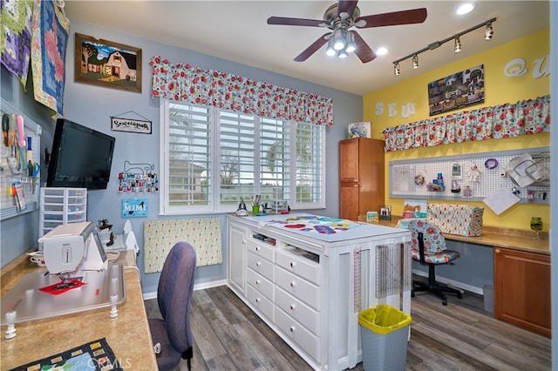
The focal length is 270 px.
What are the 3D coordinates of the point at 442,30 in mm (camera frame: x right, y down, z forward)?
(1730, -1637, 2840)

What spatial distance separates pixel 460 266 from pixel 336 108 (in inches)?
115

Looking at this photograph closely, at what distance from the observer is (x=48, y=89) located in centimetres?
202

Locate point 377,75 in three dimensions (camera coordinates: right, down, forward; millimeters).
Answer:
(1451, -1632, 3971)

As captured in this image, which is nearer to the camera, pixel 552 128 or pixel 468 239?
pixel 552 128

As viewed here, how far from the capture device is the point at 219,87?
11.1ft

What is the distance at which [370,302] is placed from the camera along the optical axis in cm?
200

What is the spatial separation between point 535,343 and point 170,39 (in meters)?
4.59

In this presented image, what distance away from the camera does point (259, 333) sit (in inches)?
93.6

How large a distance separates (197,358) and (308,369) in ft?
2.76

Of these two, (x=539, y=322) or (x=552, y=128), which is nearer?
(x=552, y=128)

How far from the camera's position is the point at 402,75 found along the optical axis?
13.0 feet

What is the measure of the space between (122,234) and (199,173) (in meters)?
1.06

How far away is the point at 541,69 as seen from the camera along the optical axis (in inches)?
110

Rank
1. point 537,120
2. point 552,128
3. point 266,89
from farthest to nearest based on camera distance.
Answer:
point 266,89 → point 537,120 → point 552,128

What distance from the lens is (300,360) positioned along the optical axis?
202 centimetres

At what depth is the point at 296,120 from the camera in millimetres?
4004

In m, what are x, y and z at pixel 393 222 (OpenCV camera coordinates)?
(1.72, 0.55, 4.02)

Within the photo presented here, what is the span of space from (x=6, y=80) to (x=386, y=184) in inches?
175

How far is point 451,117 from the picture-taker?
138 inches

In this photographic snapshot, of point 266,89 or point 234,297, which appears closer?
point 234,297

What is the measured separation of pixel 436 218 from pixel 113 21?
434 cm

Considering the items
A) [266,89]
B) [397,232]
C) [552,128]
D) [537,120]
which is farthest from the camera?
[266,89]
